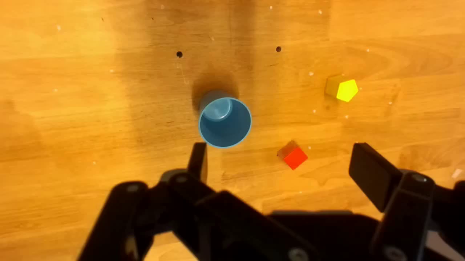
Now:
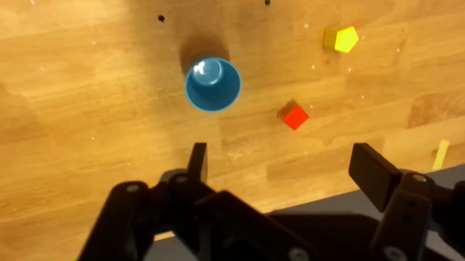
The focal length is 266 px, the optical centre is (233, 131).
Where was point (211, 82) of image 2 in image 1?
[219, 118]
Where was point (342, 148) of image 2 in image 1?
[335, 190]
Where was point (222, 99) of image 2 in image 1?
[231, 135]
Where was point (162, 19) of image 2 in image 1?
[180, 55]
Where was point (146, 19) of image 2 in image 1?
[165, 53]
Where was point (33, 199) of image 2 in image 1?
[19, 222]
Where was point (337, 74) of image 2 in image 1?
[335, 120]
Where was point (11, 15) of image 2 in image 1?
[35, 38]
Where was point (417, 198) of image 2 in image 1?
on the gripper
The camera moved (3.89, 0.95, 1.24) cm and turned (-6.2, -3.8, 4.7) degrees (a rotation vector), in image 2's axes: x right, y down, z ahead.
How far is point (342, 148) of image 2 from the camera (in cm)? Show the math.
Same point in image 1: (335, 190)
Lens distortion: small
Without the rotation = (335, 190) rotated by (6.2, 3.8, -4.7) degrees = (357, 152)
Disparity in x = 357 − 342 = 15 px
Pixels from centre = 357 − 233 = 124 px
Depth = (focal length × move right − pixels from centre × move ahead) ÷ disparity = (266 × 3.89 − 124 × 1.24) ÷ 15 = (1034.74 − 153.76) ÷ 15 = 880.98 ÷ 15 = 58.7 cm
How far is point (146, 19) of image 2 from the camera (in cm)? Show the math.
Same point in image 1: (165, 53)
Lens distortion: small
Without the rotation = (165, 53) rotated by (6.2, 3.8, -4.7) degrees = (174, 27)
Disparity in x = 174 − 146 = 28 px
Pixels from centre = 174 − 233 = -59 px
Depth = (focal length × move right − pixels from centre × move ahead) ÷ disparity = (266 × 3.89 − (-59) × 1.24) ÷ 28 = (1034.74 − (-73.16)) ÷ 28 = 1107.9 ÷ 28 = 39.6 cm
